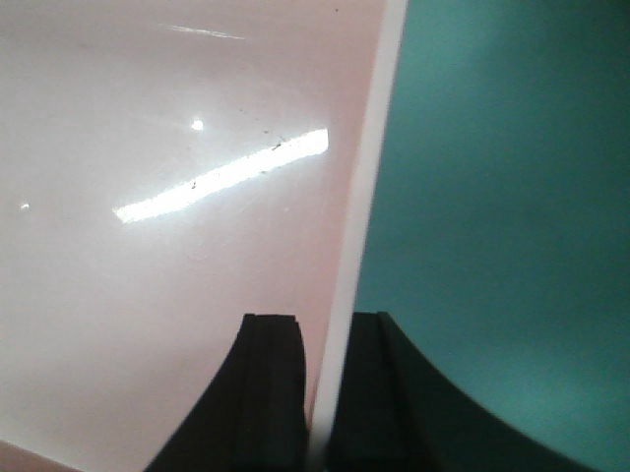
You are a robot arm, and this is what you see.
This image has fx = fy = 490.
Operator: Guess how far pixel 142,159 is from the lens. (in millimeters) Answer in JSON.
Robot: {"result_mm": 204}
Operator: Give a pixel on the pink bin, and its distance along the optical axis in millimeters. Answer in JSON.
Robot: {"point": [149, 247], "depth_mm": 202}
